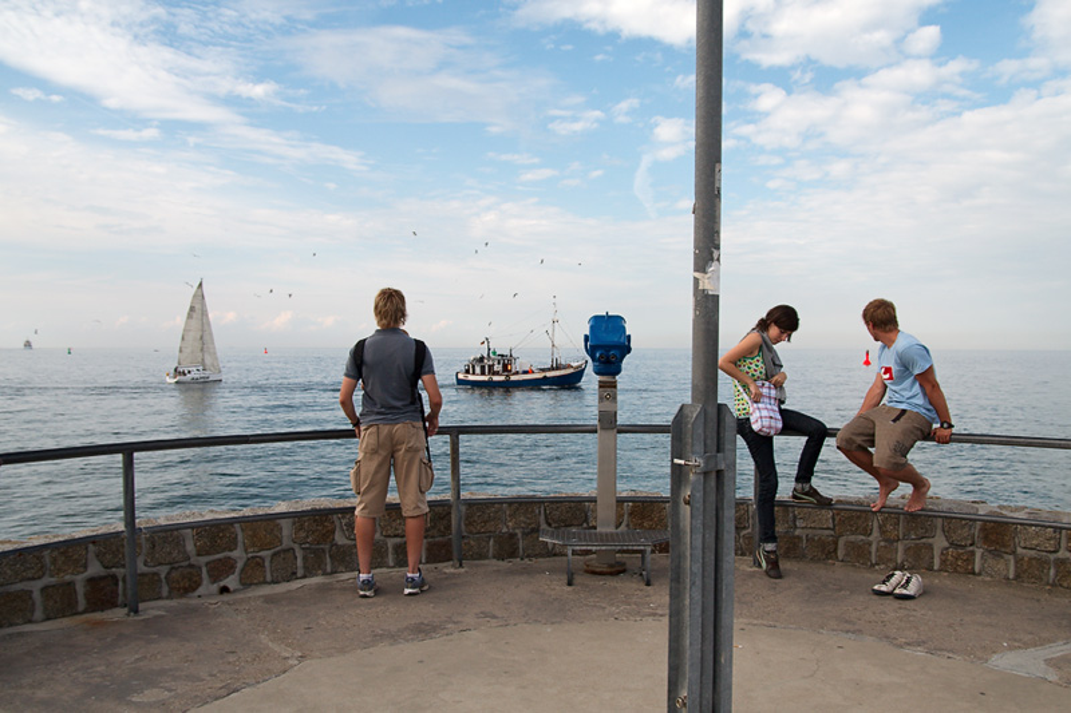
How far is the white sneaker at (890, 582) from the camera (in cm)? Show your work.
Opposite edges: (876, 595), (904, 571)
Physical size across the view ~ 22.9 cm
Apparent size = sqrt((904 - 876)**2 + (595 - 571)**2) = 37 px
Focal length ~ 810 px
Distance = focal length * physical size / apparent size = 810 * 22.9 / 37 = 501.3 cm
